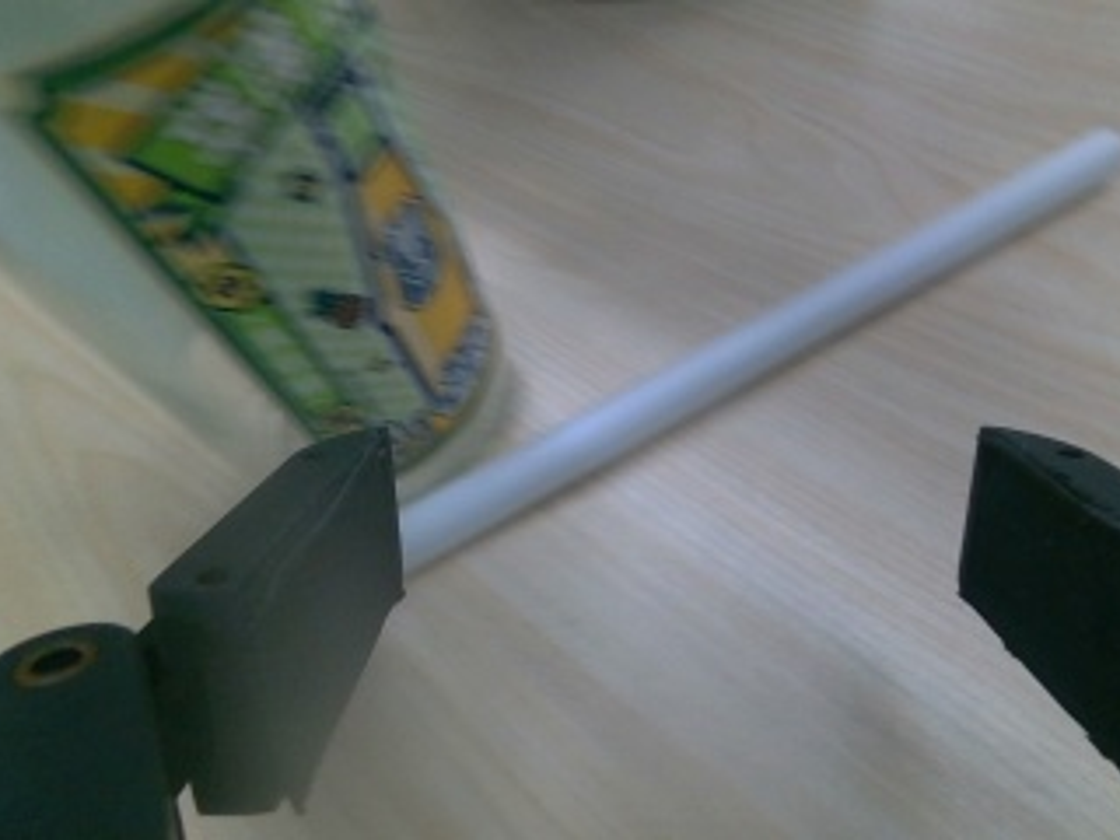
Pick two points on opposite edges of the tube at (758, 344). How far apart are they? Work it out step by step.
Real span ~ 1.3 cm
Opposite edges: (746, 322), (773, 371)
Apparent span = sqrt((773 - 746)**2 + (371 - 322)**2) = 56 px
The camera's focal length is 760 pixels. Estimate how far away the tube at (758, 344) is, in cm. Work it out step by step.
Depth = focal length * real span / apparent span = 760 * 1.3 / 56 = 17.6 cm
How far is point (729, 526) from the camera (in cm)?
15.6
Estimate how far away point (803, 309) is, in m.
0.180
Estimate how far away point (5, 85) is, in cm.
8.7
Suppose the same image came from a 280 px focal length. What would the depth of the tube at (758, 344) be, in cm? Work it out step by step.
Depth = focal length * real span / apparent span = 280 * 1.3 / 56 = 6.5 cm
